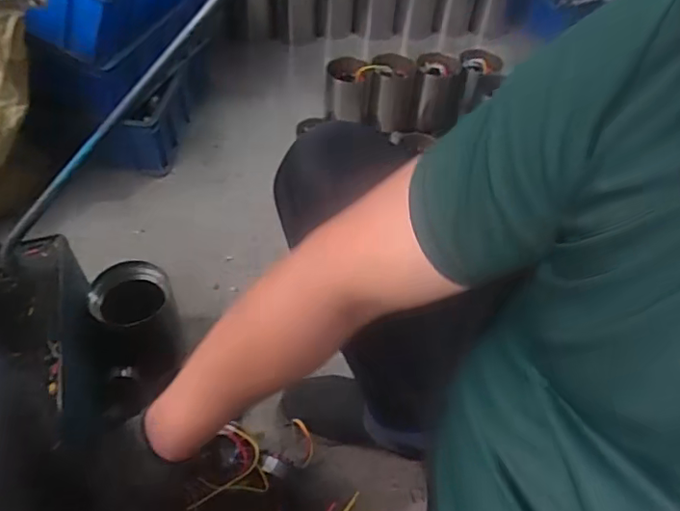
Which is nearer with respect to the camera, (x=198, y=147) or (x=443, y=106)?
(x=443, y=106)

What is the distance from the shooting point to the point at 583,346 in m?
0.287

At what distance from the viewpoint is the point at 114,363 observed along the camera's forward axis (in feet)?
2.588

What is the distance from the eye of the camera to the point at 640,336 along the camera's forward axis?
255mm

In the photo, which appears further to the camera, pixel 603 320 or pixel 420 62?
pixel 420 62

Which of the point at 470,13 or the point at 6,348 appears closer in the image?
the point at 6,348

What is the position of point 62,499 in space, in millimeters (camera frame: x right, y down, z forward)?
(-316, 278, 618)

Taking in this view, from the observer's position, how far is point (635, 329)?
0.840ft

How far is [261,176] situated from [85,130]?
38.1 centimetres

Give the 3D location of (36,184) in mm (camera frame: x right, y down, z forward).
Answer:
(-721, -168, 1288)

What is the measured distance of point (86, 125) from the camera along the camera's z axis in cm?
112.7

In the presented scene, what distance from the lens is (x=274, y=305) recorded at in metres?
0.439

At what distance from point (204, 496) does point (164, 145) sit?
859mm

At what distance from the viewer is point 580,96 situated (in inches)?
10.27

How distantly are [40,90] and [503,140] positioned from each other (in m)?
0.979

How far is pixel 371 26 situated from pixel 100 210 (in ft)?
3.477

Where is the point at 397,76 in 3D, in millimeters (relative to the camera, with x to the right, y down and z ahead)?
(119, -372, 1130)

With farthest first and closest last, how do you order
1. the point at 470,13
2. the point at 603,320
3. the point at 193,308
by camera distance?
the point at 470,13 → the point at 193,308 → the point at 603,320

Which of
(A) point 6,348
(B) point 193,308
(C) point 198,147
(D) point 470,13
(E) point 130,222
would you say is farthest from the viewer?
(D) point 470,13

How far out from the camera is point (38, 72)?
0.963m

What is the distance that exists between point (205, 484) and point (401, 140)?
799 mm

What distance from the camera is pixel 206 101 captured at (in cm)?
139.0

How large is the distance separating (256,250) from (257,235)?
0.118 ft
